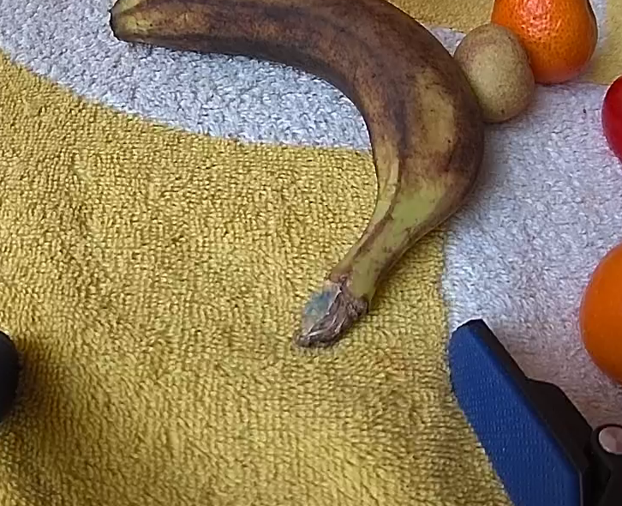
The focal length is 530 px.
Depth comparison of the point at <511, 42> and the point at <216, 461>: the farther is the point at <511, 42>.
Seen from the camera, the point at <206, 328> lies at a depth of 4.5 inches.
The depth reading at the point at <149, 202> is 5.1 inches.
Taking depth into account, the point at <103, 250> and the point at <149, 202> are 0.7 inches apart.
